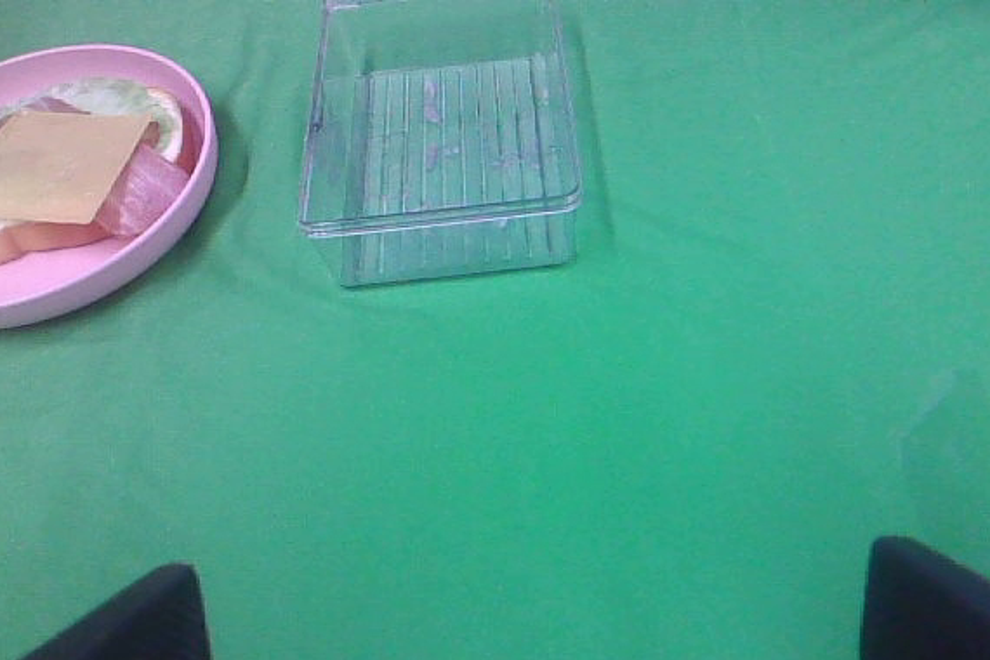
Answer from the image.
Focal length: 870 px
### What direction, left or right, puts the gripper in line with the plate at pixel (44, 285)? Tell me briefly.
Left, no doubt.

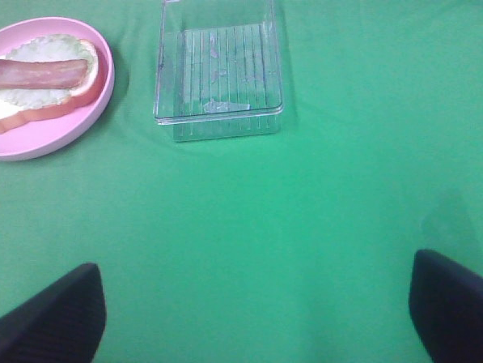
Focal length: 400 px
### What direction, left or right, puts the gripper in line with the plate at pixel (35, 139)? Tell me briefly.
Left, no doubt.

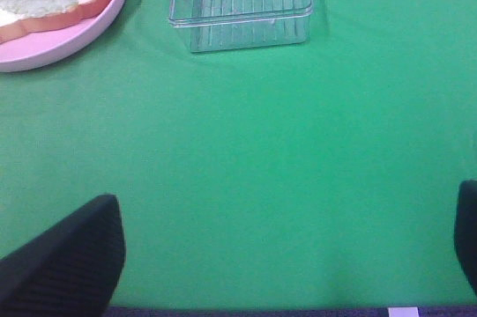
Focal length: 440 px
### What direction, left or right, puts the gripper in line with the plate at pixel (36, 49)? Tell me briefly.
Left, no doubt.

